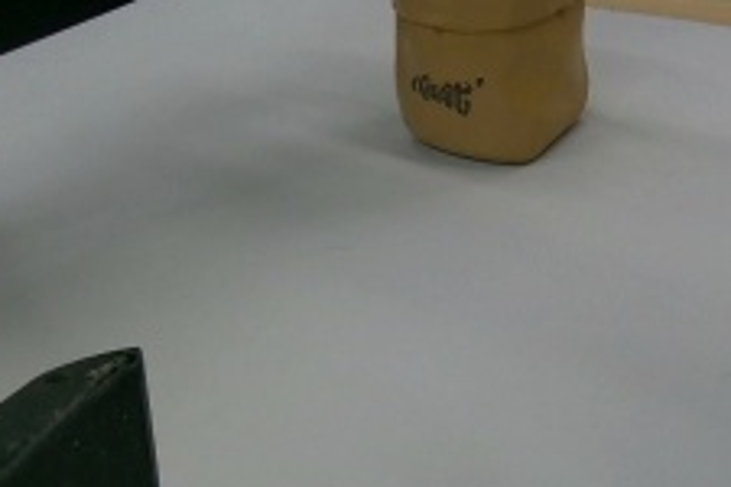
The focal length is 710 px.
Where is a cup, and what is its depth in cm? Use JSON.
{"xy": [492, 73], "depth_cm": 27.5}
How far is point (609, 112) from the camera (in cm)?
32.3
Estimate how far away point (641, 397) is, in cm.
19.7
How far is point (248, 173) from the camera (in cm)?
33.5
